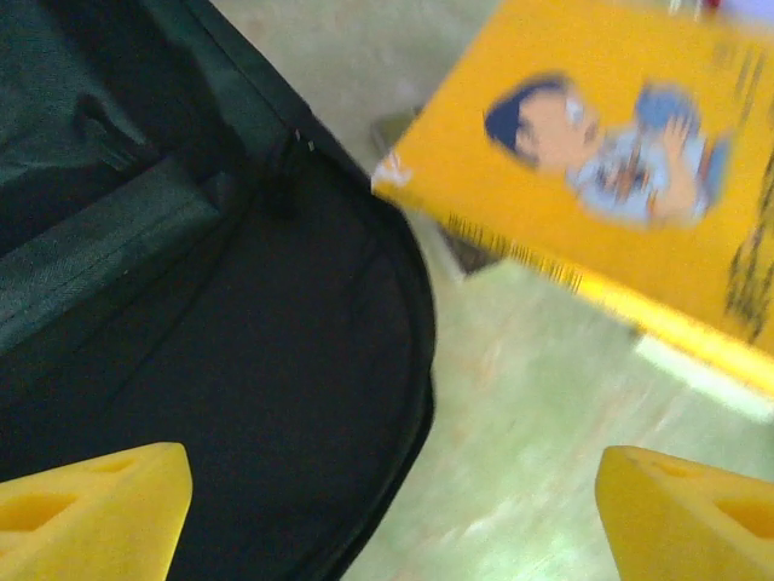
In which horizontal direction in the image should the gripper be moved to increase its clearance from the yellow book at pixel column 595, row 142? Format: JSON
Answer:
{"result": "left"}
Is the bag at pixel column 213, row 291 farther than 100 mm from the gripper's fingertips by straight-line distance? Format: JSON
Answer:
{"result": true}
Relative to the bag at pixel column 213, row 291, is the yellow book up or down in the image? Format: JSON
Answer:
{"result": "up"}
